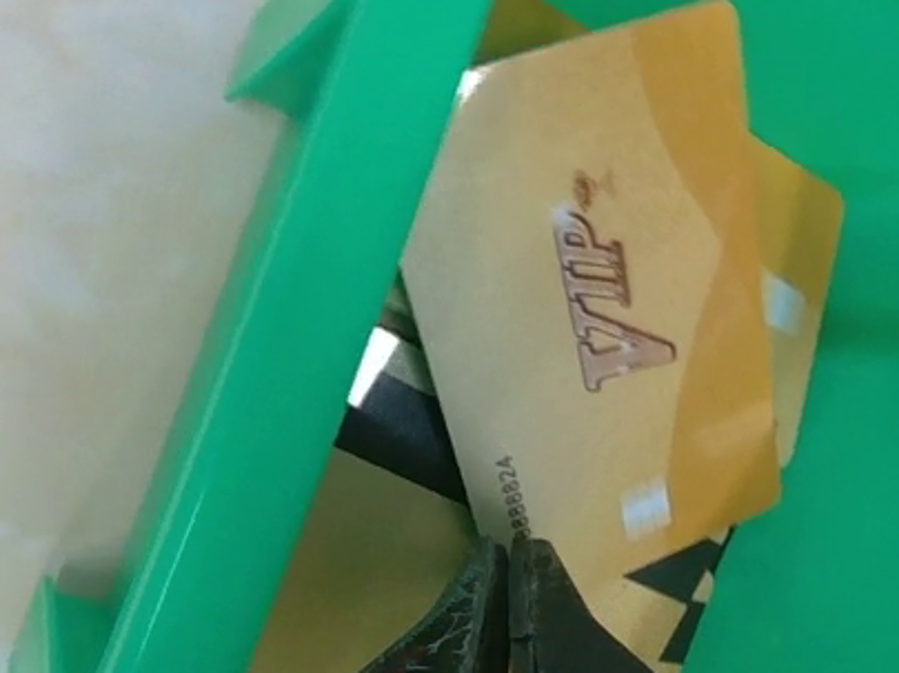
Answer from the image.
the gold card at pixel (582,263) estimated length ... 80 millimeters.
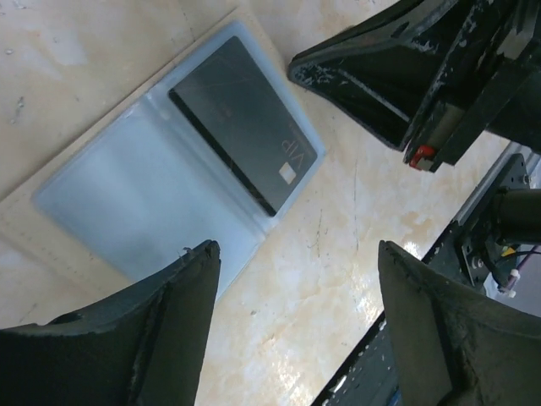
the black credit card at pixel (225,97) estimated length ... 82 millimeters.
